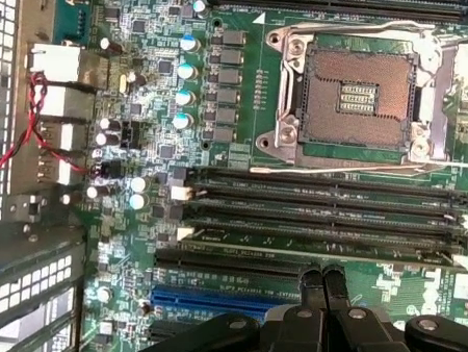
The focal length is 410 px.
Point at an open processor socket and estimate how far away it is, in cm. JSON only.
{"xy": [361, 101], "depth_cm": 21.8}
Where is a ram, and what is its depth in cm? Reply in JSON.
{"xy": [325, 244], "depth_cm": 22.1}
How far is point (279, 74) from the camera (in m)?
0.22
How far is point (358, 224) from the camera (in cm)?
21.9
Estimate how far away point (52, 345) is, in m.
0.21
